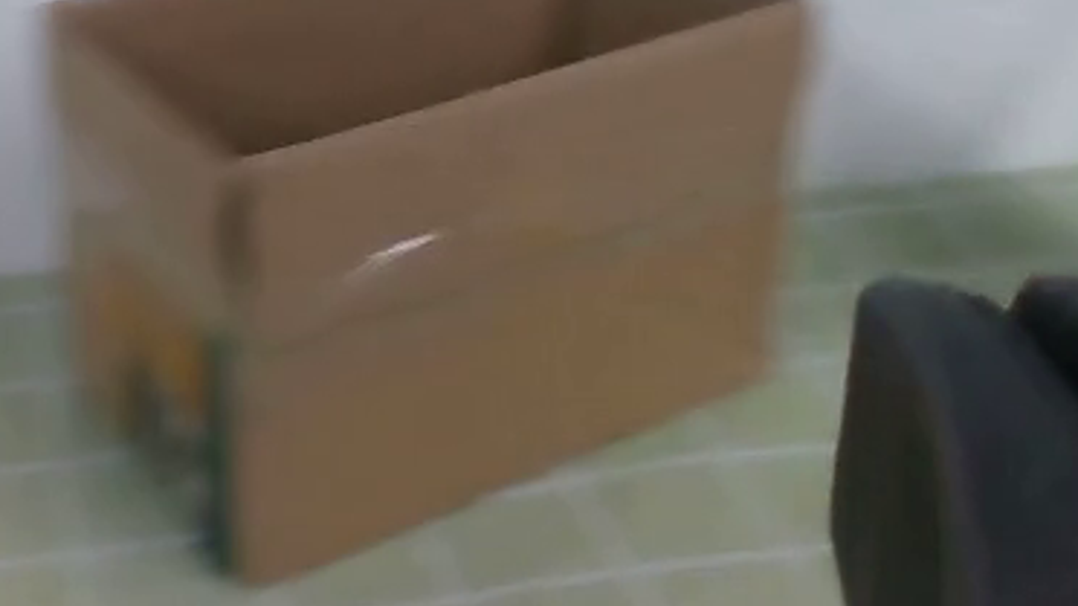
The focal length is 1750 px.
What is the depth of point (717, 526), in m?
0.502
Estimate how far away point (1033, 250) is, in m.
0.647
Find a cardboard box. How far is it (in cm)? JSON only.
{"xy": [433, 204], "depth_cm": 43.8}
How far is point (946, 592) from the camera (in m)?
0.078
